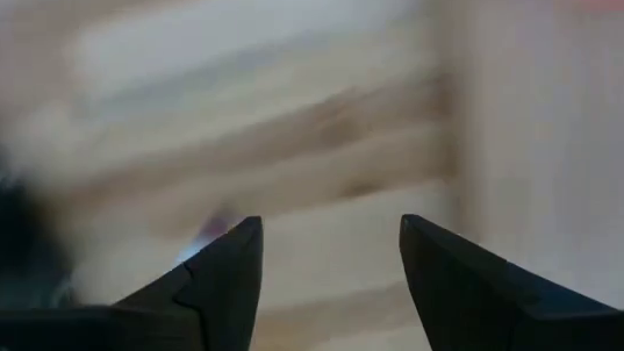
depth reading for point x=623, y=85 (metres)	0.224
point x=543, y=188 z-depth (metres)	0.247
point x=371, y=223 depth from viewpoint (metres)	0.311
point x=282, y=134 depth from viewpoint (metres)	0.287
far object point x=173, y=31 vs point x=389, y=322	point x=389, y=322
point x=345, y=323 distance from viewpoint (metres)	0.348
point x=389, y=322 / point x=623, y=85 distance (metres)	0.249
